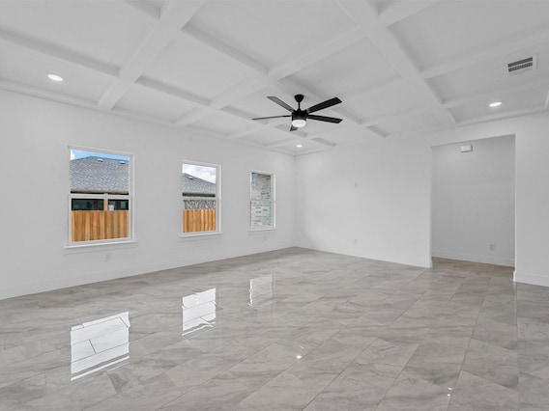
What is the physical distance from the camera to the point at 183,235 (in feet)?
19.2

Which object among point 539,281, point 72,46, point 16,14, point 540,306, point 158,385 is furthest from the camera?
point 539,281

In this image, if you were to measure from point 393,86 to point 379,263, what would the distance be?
391 centimetres

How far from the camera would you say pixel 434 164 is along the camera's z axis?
7.16m

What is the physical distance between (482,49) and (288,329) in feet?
11.9

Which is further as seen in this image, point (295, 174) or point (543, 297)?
point (295, 174)

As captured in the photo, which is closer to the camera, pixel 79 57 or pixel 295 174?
pixel 79 57

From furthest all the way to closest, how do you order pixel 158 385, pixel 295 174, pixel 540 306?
1. pixel 295 174
2. pixel 540 306
3. pixel 158 385

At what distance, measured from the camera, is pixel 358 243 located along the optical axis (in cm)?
704

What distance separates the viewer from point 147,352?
2470 millimetres

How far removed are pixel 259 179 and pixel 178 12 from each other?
550 centimetres

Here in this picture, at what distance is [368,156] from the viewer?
6872mm

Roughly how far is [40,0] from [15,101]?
240 centimetres

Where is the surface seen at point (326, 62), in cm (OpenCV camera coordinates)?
(60, -165, 316)

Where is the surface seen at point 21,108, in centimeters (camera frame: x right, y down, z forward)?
(-366, -141, 403)

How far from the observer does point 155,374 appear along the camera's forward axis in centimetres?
215

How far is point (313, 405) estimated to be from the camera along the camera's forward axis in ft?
5.92

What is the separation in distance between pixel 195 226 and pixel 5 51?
13.2 ft

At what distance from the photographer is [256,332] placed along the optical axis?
2872mm

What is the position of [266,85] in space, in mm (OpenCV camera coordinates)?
(-106, -1582, 3620)

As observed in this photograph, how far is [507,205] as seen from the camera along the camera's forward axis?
240 inches

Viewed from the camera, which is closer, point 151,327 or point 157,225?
point 151,327

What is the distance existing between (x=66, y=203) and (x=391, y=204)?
21.0 feet
